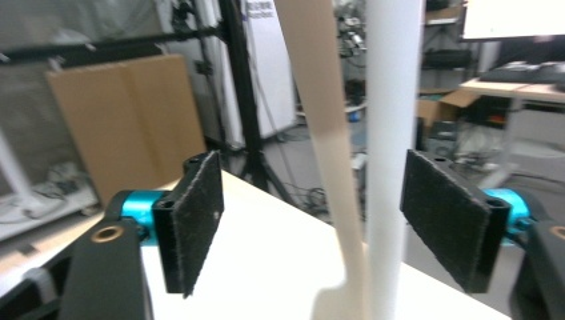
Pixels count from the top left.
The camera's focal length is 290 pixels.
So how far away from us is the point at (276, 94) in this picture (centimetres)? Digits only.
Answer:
251.4
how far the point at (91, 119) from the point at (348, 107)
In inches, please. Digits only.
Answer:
87.3
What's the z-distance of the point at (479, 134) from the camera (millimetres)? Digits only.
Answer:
2263
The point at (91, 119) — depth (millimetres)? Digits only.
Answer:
1691
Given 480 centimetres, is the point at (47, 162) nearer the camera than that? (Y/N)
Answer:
Y
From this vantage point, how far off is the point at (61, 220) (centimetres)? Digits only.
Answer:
176.8
